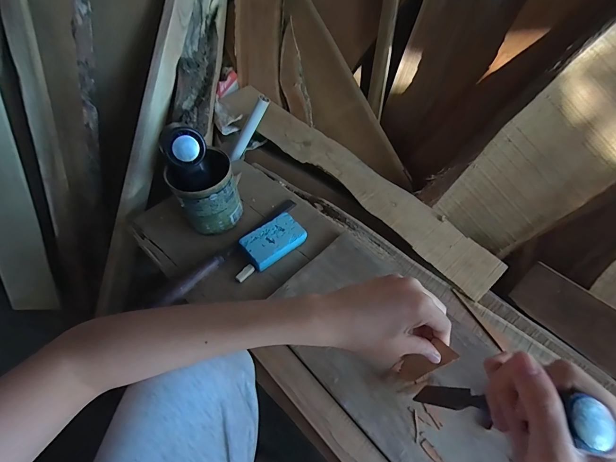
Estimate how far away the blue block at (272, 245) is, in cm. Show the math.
Endpoints: (250, 262), (303, 228)
Real span ≈ 10.6 cm
Span in the image = √((303 - 250)² + (262 - 228)²) = 63 px
Focal length ≈ 320 px
Depth = focal length × real span / span in the image = 320 × 10.6 / 63 = 53.8 cm
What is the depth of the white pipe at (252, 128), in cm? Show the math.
Endpoints: (266, 96), (232, 161)
Real span ≈ 16.2 cm
Span in the image = √((266 - 232)² + (161 - 96)²) = 73 px
Depth = focal length × real span / span in the image = 320 × 16.2 / 73 = 71.0 cm
